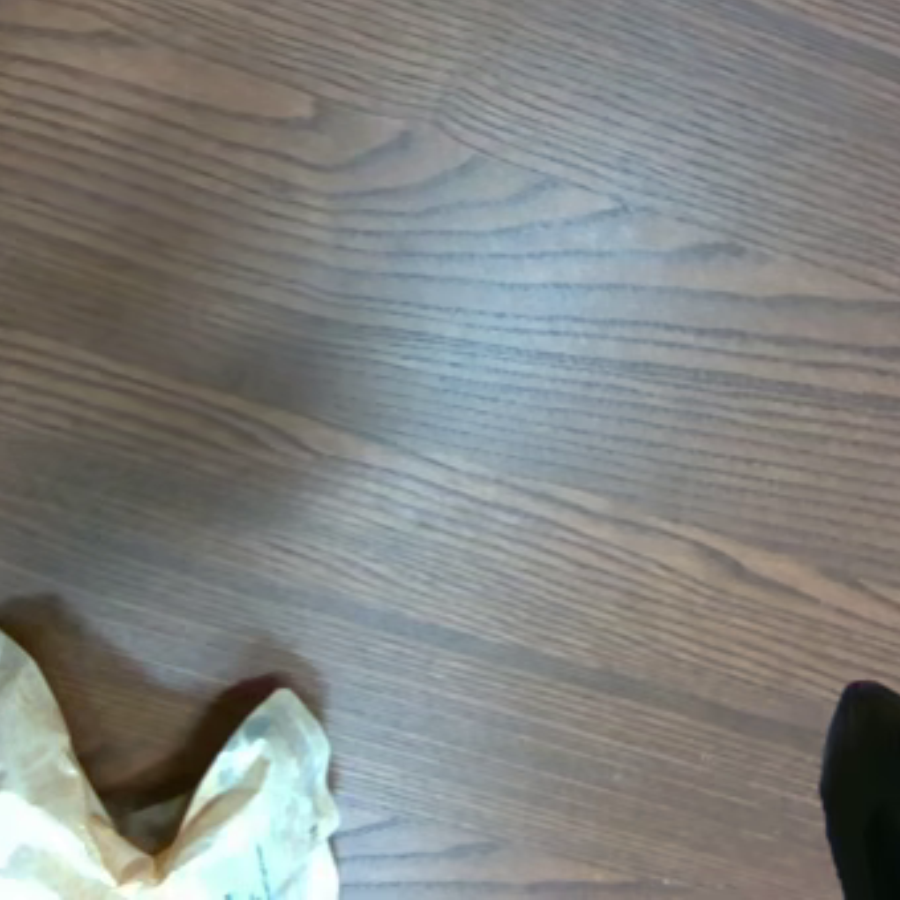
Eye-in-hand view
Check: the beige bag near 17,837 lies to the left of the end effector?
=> yes
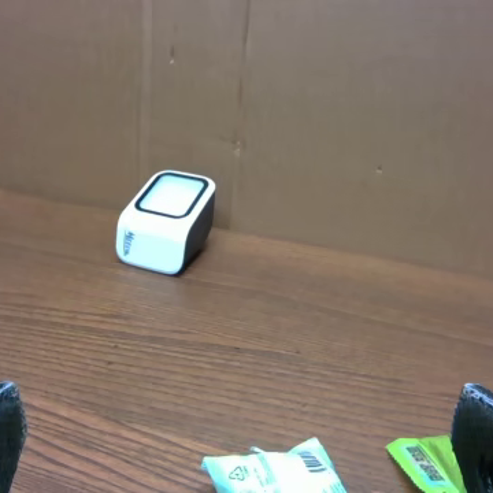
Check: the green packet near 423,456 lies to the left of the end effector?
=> no
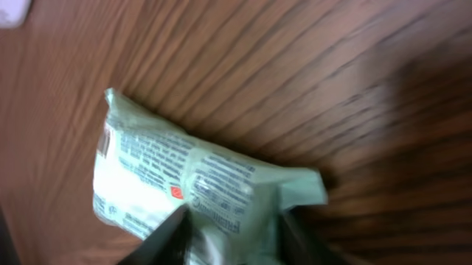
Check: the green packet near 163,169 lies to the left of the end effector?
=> yes
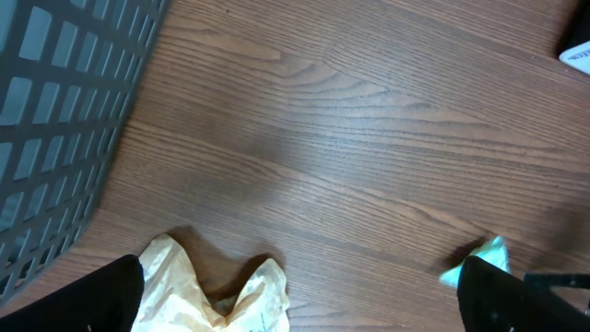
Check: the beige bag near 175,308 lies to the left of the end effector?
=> yes
